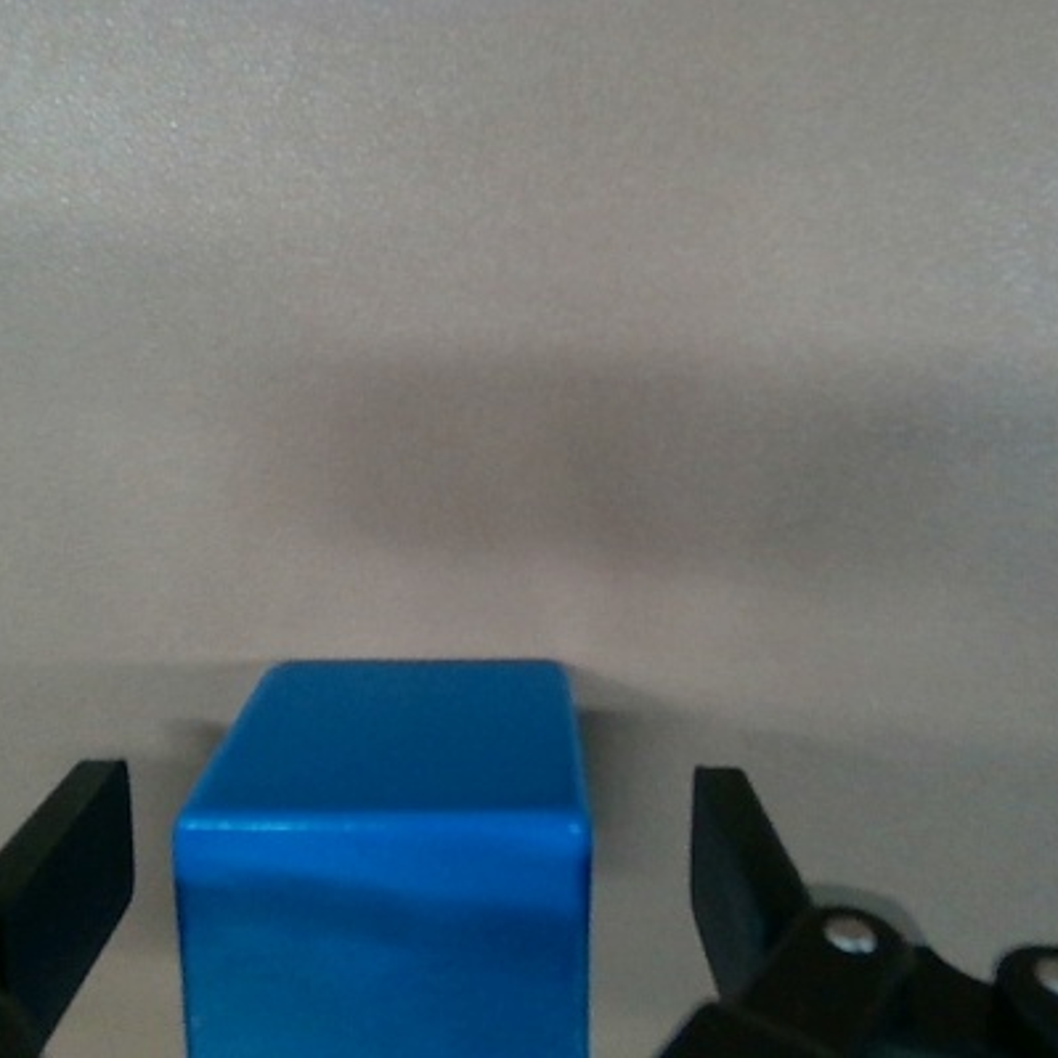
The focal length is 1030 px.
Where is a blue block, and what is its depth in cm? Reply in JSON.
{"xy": [385, 820], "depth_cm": 11.6}
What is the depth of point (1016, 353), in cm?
15.2
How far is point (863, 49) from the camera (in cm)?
14.6
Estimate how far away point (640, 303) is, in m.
0.152
